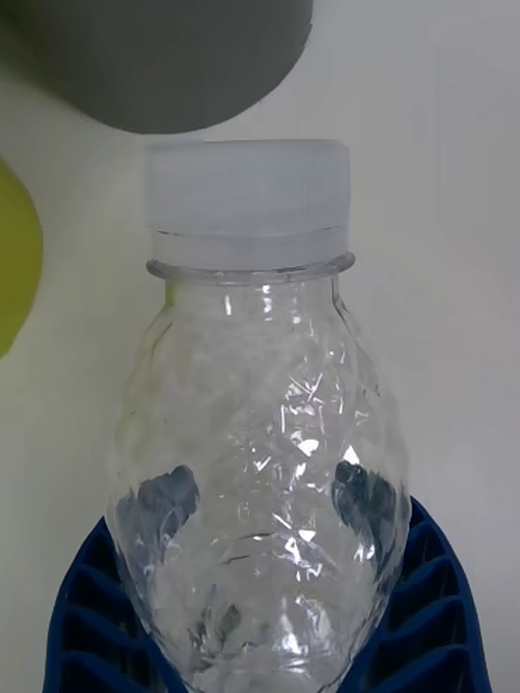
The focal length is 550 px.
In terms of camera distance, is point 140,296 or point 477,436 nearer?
point 477,436

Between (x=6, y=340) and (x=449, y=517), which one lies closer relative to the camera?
(x=449, y=517)

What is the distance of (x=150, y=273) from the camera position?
0.28 metres

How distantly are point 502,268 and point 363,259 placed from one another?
64mm

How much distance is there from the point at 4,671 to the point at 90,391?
0.412 feet

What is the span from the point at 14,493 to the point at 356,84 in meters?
0.27

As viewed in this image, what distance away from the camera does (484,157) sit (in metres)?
0.27

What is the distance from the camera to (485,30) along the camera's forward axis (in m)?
0.28

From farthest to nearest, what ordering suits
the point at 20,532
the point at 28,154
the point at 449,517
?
the point at 28,154, the point at 20,532, the point at 449,517

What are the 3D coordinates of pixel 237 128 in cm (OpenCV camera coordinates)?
(-1.2, -11.8, 29.2)

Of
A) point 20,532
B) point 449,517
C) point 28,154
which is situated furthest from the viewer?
point 28,154

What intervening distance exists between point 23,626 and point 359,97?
0.30 m

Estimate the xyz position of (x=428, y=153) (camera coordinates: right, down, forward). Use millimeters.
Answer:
(85, -98, 272)

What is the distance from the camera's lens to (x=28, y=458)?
269 millimetres

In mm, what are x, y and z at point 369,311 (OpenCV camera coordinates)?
(52, -17, 259)

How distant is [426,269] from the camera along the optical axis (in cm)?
25.9

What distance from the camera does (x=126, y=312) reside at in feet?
0.91

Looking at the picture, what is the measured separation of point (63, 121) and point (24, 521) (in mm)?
216

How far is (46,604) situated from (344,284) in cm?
19.9

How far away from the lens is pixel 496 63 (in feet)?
0.91

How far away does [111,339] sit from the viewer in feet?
0.91

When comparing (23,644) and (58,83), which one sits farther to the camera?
(58,83)

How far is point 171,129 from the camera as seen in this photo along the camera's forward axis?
0.29 m
